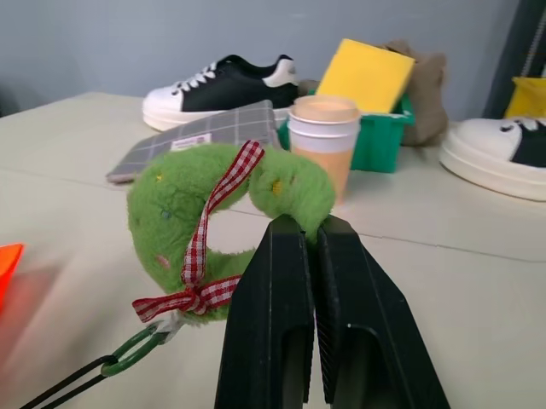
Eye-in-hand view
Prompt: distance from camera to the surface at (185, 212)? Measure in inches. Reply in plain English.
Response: The distance from the camera to the surface at (185, 212) is 4.1 inches.

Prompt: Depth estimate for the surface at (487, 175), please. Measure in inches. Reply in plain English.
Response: Seen from the camera, the surface at (487, 175) lies at a depth of 15.2 inches.

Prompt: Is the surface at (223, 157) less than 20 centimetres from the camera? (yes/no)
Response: Yes.

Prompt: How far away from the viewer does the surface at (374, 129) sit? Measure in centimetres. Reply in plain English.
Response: Measured from the camera, the surface at (374, 129) is 41.7 centimetres away.

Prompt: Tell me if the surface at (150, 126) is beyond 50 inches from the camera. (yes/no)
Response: No.

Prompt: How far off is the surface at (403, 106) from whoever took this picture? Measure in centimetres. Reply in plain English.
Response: The surface at (403, 106) lies at roughly 43.8 centimetres from the camera.

